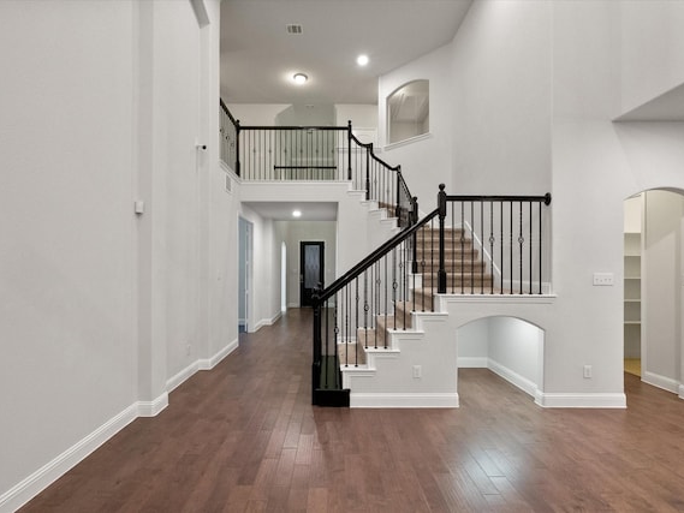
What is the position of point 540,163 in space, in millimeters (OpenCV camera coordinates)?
(2155, -1007, 4291)

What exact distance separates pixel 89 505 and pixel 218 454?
2.76ft

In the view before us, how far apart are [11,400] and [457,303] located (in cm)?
358

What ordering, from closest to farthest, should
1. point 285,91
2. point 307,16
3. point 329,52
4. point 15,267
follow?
point 15,267 → point 307,16 → point 329,52 → point 285,91

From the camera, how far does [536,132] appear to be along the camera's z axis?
171 inches

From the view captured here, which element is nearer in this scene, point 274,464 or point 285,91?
point 274,464

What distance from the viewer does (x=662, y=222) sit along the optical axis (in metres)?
4.72

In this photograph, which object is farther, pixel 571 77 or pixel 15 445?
pixel 571 77

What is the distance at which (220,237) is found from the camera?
5852 millimetres

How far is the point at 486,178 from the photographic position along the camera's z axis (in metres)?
5.62

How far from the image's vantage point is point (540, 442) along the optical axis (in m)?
3.19

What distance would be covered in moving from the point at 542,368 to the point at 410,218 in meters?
2.85

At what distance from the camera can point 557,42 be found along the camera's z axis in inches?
161

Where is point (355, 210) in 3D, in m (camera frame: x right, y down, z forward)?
(0.24, -0.86, 7.33)

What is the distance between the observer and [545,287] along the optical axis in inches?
165

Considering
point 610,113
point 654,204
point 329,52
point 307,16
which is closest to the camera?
point 610,113

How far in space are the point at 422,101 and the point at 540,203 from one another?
655cm

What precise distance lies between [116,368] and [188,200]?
2221 mm

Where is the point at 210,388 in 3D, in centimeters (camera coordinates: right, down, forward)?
(-151, 152, 443)

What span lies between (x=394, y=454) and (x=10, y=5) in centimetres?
372

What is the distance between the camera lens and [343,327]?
7.12m

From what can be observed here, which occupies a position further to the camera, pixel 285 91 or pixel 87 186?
pixel 285 91

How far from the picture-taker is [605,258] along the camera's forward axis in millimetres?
4090
